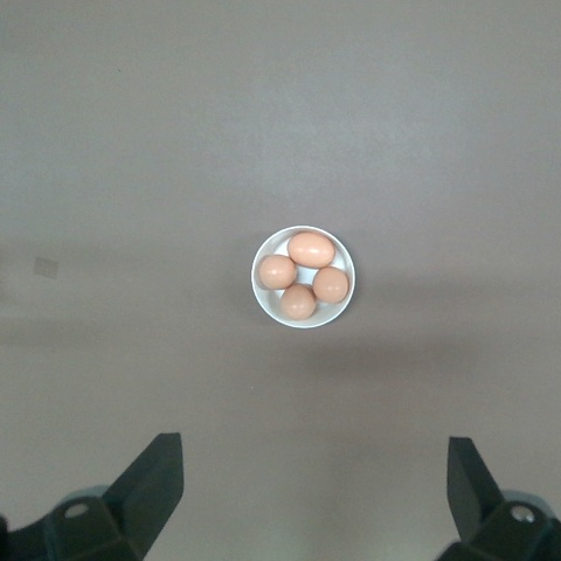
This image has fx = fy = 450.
pointing line of jaws within 9.8 millimetres of the brown egg at pixel (331, 281)
(yes/no) No
How far off are the gripper fingertips from the white bowl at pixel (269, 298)? A rough figure will do. Spell it out. Three hundred eighty-six millimetres
Measured only along the gripper's pointing direction, how far away from the fingertips is the brown egg at pixel (331, 281)? A rough figure will do. Spell it out. Three hundred fifty-eight millimetres
